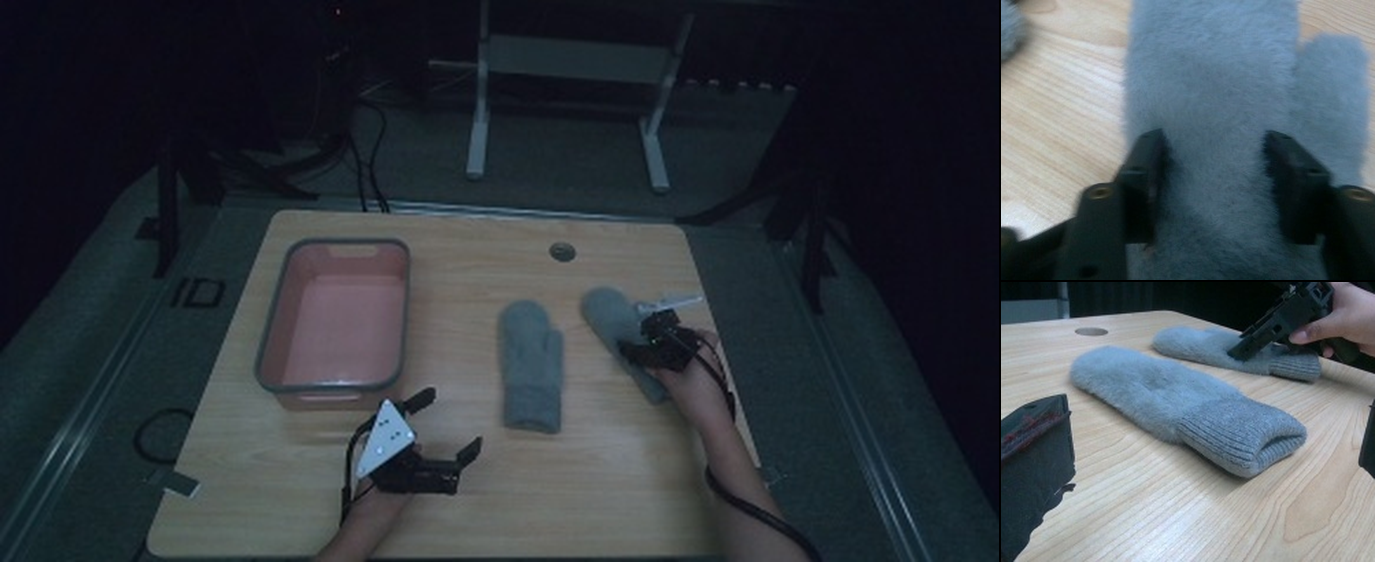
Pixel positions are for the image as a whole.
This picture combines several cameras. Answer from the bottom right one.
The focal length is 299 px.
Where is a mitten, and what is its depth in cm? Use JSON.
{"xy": [1200, 341], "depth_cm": 38.4}
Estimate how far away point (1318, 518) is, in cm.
17.4
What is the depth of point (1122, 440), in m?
0.22
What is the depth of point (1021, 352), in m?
0.35
